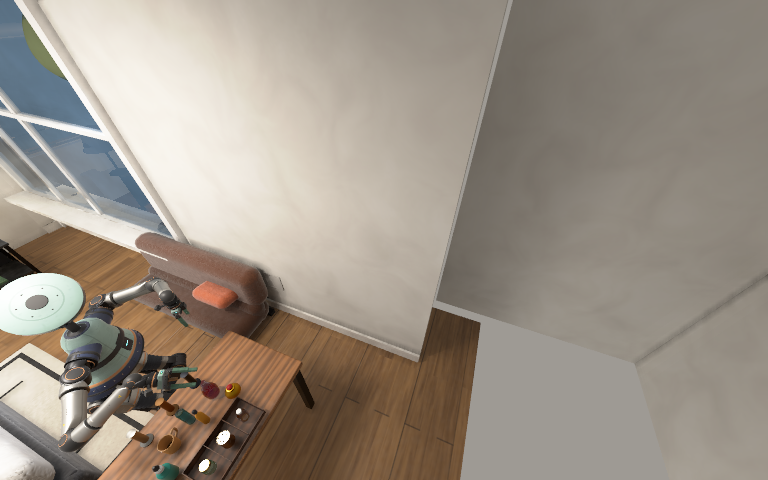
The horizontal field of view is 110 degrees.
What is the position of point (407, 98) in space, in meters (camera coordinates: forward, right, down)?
(1.132, 0.098, -0.590)

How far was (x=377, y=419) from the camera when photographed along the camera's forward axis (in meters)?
2.171

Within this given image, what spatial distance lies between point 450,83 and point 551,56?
803 mm

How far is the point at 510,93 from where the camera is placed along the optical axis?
1.577 metres

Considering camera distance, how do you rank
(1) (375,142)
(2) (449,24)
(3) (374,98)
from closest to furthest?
(2) (449,24), (3) (374,98), (1) (375,142)

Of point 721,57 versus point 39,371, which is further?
point 39,371

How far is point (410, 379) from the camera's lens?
7.879 ft

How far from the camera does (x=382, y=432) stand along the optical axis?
2.108 metres

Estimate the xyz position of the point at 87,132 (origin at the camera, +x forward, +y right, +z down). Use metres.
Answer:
(2.067, -2.256, -0.818)

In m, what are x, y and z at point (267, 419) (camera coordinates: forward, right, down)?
(1.510, -0.648, 0.998)

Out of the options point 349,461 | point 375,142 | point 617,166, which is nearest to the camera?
point 375,142

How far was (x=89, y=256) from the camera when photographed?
3.397 metres

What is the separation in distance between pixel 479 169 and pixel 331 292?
5.060ft

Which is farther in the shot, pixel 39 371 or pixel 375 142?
pixel 39 371

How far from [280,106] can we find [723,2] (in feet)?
6.443

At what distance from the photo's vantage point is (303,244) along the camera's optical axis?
2057 millimetres

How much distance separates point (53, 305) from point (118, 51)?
4.566 ft

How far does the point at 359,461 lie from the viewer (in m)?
1.975

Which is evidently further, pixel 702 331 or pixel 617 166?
pixel 702 331

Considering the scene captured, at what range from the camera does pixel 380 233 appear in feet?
5.536

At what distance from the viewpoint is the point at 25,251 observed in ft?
11.272

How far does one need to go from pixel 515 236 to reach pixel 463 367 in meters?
1.281

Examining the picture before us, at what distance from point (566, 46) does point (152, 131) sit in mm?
2564
